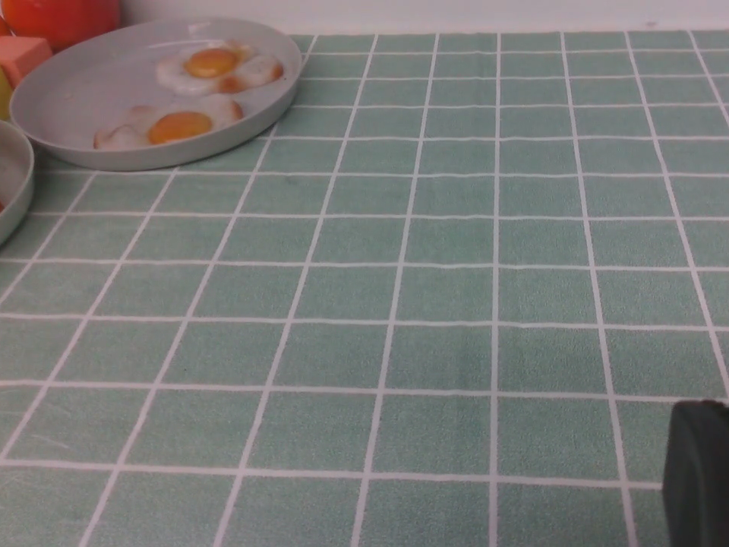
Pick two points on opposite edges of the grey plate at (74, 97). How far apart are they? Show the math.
Physical size: about 18.1 cm
Edge pixels: (15, 124), (300, 65)
Apparent size = sqrt((300 - 15)^2 + (124 - 65)^2) = 291 px
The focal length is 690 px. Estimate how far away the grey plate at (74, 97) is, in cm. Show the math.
Depth = focal length * physical size / apparent size = 690 * 18.1 / 291 = 42.9 cm
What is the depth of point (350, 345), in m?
0.309
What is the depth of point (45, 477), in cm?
26.7
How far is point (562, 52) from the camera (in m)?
0.508
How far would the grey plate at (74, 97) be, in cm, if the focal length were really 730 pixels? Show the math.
Depth = focal length * physical size / apparent size = 730 * 18.1 / 291 = 45.4 cm
